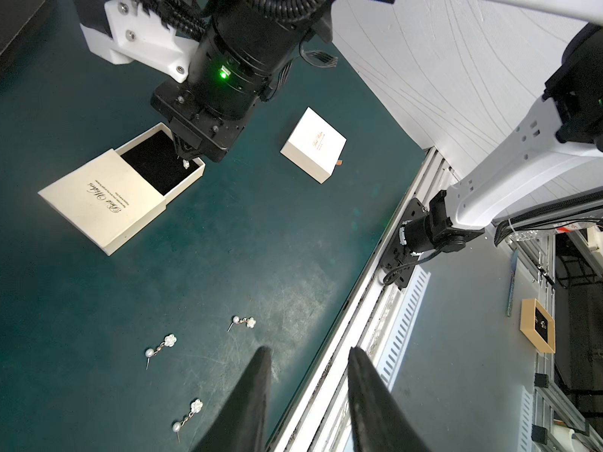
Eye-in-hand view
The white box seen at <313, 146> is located 374 mm from the end effector's fingertips.
